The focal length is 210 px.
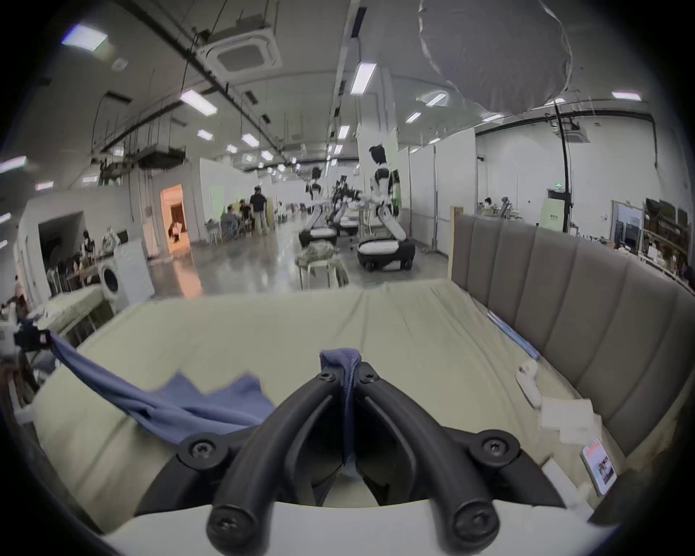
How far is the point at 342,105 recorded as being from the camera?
550.9 centimetres

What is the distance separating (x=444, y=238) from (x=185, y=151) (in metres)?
8.80

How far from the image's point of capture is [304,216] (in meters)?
7.41

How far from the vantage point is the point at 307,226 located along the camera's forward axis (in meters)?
3.90

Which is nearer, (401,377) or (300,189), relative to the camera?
(401,377)

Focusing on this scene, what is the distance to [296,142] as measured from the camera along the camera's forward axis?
7237 mm

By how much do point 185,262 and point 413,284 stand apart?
5.20 meters

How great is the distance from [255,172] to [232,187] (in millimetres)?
1096

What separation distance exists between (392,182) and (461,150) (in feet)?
3.49

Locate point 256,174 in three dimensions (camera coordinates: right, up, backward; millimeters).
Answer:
(-3604, 4108, -7008)

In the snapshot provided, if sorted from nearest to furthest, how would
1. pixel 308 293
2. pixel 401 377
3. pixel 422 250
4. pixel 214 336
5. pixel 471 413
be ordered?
pixel 471 413 → pixel 401 377 → pixel 214 336 → pixel 308 293 → pixel 422 250

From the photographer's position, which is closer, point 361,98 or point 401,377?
point 401,377

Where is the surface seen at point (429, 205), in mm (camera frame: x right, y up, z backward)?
(1411, 1249, -3216)

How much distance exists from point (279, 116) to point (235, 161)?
2.61 meters

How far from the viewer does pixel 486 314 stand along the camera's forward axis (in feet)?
2.16

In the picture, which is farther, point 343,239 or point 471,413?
point 343,239

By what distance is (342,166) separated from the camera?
7.54 m

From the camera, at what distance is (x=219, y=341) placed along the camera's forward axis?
23.57 inches

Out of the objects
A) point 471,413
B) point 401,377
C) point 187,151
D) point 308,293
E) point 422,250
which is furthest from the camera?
point 187,151

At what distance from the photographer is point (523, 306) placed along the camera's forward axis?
1.646ft

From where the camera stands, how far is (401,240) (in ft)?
8.28

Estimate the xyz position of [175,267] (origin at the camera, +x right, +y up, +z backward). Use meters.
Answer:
(-3.943, 0.245, -3.664)

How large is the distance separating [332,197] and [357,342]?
3473 mm
